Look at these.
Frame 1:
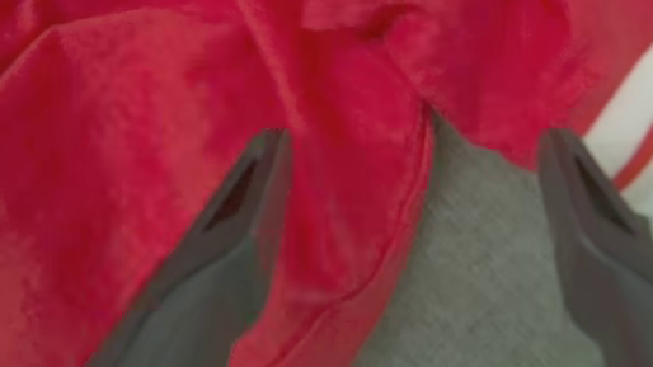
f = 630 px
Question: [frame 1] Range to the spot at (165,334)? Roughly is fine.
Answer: The camera sees the spot at (165,334) at a depth of 3 inches.

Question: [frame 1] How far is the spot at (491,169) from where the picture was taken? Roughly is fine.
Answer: The z-distance from the camera to the spot at (491,169) is 5 inches.

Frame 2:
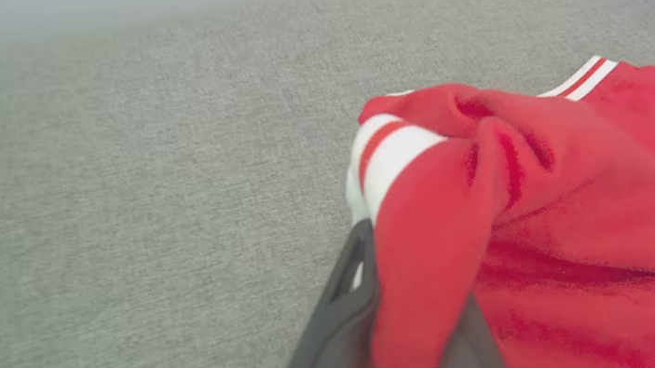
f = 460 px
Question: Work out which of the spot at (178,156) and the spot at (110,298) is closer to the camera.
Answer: Of the spot at (110,298) and the spot at (178,156), the one nearer the lens is the spot at (110,298).

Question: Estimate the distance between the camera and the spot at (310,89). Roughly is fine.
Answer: The spot at (310,89) is at a depth of 10 inches.

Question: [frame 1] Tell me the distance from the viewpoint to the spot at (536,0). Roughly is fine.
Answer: The spot at (536,0) is at a depth of 5 inches.

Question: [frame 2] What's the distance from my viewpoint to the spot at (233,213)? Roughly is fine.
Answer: The distance between the lens and the spot at (233,213) is 8 inches.

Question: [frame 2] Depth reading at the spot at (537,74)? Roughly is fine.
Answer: In camera coordinates, the spot at (537,74) has a depth of 10 inches.

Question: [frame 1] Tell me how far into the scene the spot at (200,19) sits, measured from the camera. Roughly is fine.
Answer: The photo places the spot at (200,19) at a depth of 5 inches.

